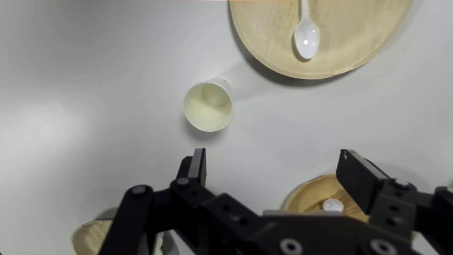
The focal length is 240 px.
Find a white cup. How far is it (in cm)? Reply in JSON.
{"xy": [208, 99], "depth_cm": 44.8}
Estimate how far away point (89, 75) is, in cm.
46.1
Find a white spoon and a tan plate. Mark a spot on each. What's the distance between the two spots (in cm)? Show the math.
White spoon: pixel (307, 30), depth ≈ 36.6 cm
Tan plate: pixel (357, 23), depth ≈ 36.2 cm
Gap across the image ≈ 7.5 cm
Depth gap = 36.6 - 36.2 = 0.4 cm
Total distance = sqrt(gap across the image^2 + depth gap^2) = sqrt(7.5^2 + 0.4^2) = 7.5 cm
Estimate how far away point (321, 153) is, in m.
0.461
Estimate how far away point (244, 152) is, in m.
0.482
